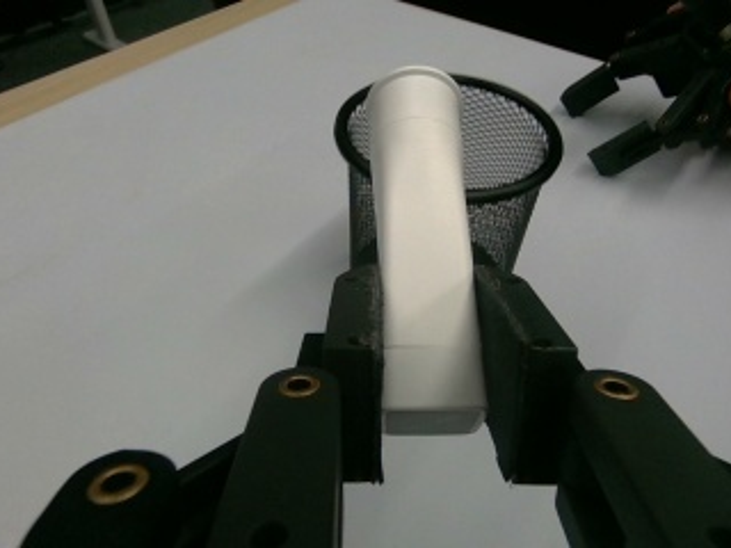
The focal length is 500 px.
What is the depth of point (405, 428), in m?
0.102
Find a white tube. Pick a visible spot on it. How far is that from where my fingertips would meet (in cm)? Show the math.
Where the fingertips would meet: at (426, 307), depth ~ 11.4 cm
White tube: at (432, 343), depth ~ 10.2 cm
Ahead = object depth - fingertip depth = 10.2 - 11.4 = -1.2 cm
Right of the fingertips ~ 0.0 cm
Down from the fingertips ~ 0.7 cm
Total distance = sqrt(ahead**2 + right**2 + down**2) = sqrt((-1.2)**2 + 0.0**2 + 0.7**2) = 1.4 cm
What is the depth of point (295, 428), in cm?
6.2
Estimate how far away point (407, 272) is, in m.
0.119
